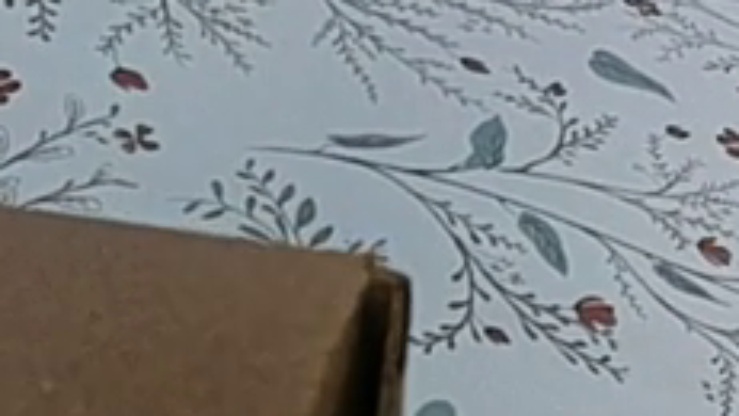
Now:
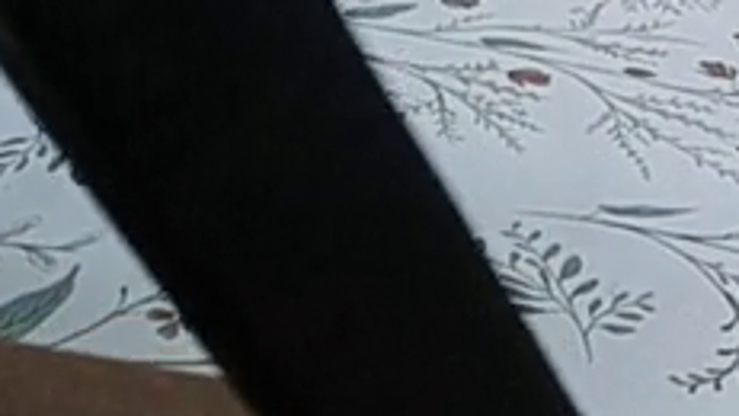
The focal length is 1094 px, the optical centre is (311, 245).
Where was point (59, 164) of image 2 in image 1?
out of view
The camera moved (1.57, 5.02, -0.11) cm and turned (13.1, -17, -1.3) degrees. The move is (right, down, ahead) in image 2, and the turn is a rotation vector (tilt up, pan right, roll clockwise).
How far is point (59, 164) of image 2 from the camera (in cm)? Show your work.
Match in image 1: out of view, so can't triangulate
Estimated depth ≈ 30.4 cm
